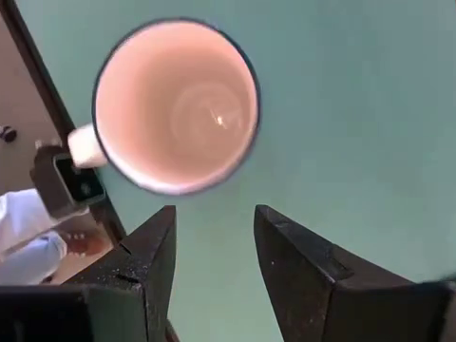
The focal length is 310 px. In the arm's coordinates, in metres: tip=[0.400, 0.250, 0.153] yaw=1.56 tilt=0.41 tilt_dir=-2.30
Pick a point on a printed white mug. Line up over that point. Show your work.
Printed white mug: pixel (189, 122)
Where the gripper would land: (262, 178)
Gap right in the picture ≈ -0.055 m
Gap up in the picture ≈ 0.043 m
Picture right, in the arm's axes = (cos(yaw), sin(yaw)) = (cos(1.56), sin(1.56)) = (0.011, 1.000)
Picture up, in the arm's axes = (-sin(yaw), cos(yaw)) = (-1.000, 0.011)
Move = gap right × picture right + gap up × picture up = -0.055 × (0.011, 1.000) + 0.043 × (-1.000, 0.011) = (-0.044, -0.055) m
New position = tip + move = (0.400, 0.250) + (-0.044, -0.055) = (0.356, 0.195) m
Distance to move = √((-0.044)² + (-0.055)²) = 0.070 m
Lined up already (within 0.02 m)? 0.070 ≥ 0.02, so no
